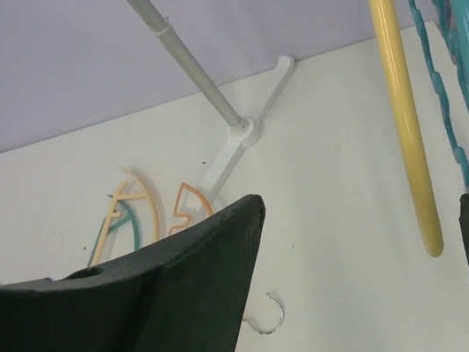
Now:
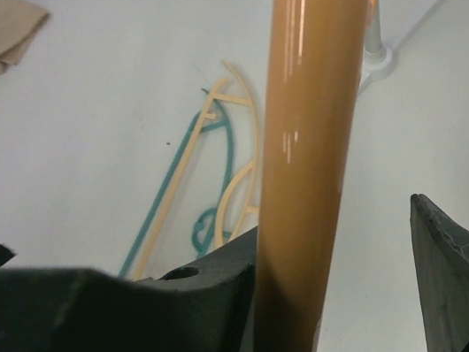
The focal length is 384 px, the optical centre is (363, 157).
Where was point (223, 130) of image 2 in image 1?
[129, 223]
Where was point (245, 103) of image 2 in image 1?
[145, 196]
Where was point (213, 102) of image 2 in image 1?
[117, 202]
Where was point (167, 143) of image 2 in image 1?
[83, 248]
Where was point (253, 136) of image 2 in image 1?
[154, 221]
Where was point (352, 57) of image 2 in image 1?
moved
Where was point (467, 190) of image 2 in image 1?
[331, 211]
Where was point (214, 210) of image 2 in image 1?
hidden
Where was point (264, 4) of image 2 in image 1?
[153, 115]
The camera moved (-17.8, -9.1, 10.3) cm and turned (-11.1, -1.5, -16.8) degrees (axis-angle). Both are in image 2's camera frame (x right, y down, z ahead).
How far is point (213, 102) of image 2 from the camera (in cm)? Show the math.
In image 1: (117, 202)
Lens distortion: small
With the camera's turn undone = (117, 202) rotated by (11.1, 1.5, 16.8) degrees = (136, 57)
Shift in x = 136 − 213 = -77 px
Pixels from centre = 136 − 363 = -227 px
Depth = (focal length × move right − pixels from centre × move ahead) / shift = (384 × (-17.8) − (-227) × 10.3) / (-77) = (-6835.2 − (-2338.1)) / (-77) = -4497.1 / (-77) = 58.4 cm
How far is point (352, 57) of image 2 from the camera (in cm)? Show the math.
In image 1: it moved, so can't triangulate
Depth ≈ 7.5 cm
